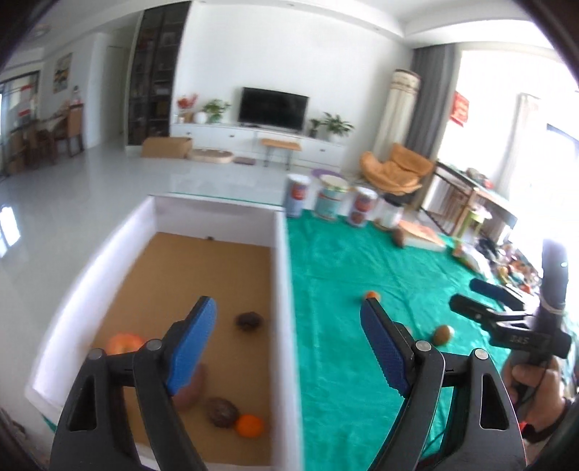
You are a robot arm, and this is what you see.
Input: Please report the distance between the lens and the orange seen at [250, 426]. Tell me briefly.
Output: The orange seen at [250, 426] appears at a camera distance of 18.8 cm.
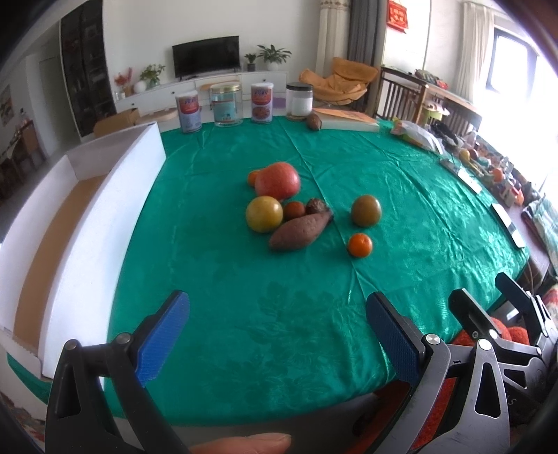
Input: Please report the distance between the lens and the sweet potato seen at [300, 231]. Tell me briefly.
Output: The sweet potato seen at [300, 231] appears at a camera distance of 26.1 cm.
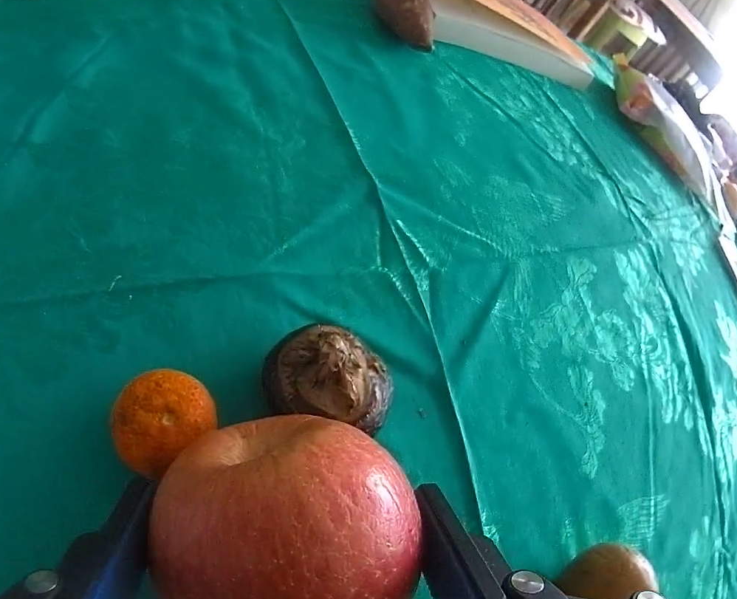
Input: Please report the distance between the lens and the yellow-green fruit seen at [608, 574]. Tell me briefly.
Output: The yellow-green fruit seen at [608, 574] appears at a camera distance of 13.6 cm.
